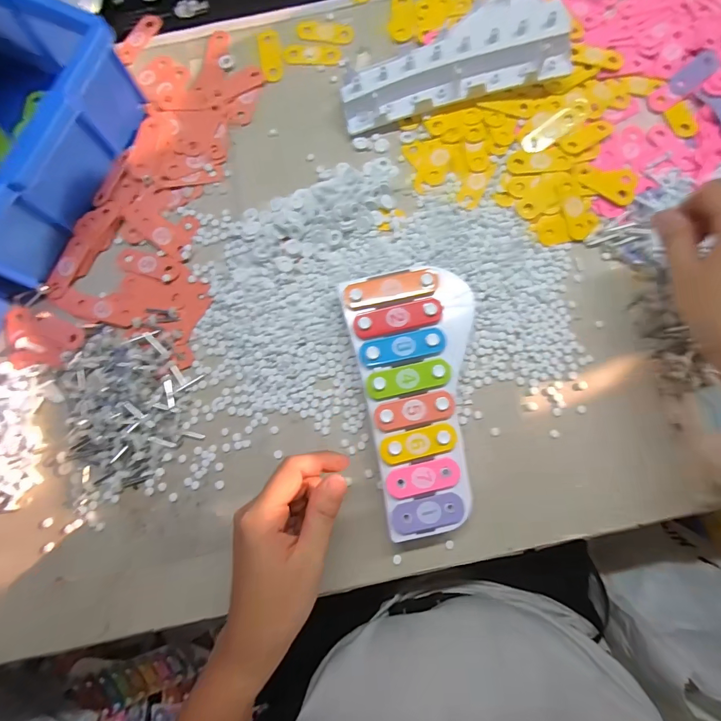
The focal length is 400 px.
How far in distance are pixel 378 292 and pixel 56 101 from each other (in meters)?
0.316

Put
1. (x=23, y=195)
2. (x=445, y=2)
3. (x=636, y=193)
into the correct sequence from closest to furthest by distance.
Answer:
1. (x=23, y=195)
2. (x=636, y=193)
3. (x=445, y=2)

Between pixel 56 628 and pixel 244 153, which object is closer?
pixel 56 628

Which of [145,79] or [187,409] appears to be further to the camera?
[145,79]

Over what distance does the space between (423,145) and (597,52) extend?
207 millimetres

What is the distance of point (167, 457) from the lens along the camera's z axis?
14.76 inches

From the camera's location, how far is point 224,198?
0.427m

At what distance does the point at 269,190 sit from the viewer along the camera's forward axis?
42.7 centimetres

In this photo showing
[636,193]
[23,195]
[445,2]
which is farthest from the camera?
[445,2]

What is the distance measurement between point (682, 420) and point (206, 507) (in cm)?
44.1

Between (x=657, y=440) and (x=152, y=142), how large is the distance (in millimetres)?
577

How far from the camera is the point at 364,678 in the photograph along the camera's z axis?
0.320 metres

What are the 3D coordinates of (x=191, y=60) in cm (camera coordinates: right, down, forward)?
(-18.9, -33.6, 45.3)

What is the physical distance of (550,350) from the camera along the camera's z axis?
14.92 inches

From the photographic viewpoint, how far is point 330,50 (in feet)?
1.481

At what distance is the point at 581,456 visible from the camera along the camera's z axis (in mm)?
362

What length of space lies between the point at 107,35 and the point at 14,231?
0.627 feet

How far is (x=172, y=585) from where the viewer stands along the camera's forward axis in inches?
14.14

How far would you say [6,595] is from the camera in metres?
0.347

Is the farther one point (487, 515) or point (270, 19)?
point (270, 19)

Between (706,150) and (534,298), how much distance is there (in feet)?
0.794

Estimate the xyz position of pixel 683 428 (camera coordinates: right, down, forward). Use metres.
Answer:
(0.293, 0.062, 0.364)

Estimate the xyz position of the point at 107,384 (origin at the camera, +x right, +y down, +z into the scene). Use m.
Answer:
(-0.235, 0.022, 0.372)
